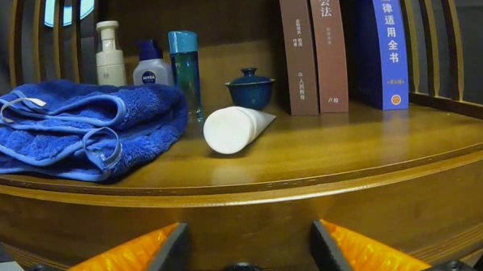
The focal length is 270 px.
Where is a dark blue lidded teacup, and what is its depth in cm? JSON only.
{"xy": [250, 89], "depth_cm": 36.6}
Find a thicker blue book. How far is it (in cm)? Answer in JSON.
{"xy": [381, 30], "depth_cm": 28.9}
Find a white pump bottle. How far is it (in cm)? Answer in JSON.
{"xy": [109, 55], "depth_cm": 33.9}
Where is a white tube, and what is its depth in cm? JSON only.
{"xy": [235, 129], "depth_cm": 19.0}
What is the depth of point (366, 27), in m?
0.320
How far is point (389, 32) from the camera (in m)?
0.288
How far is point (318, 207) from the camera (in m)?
0.135
